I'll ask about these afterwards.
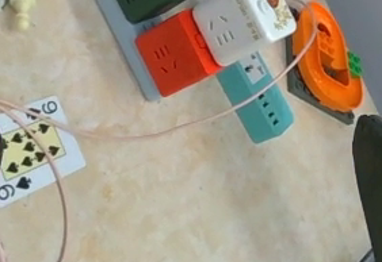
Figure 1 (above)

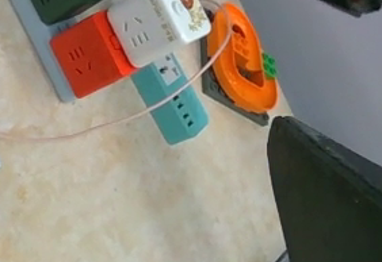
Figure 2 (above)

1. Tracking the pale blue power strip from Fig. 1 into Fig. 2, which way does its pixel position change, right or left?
Left.
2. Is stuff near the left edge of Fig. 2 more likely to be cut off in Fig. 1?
No.
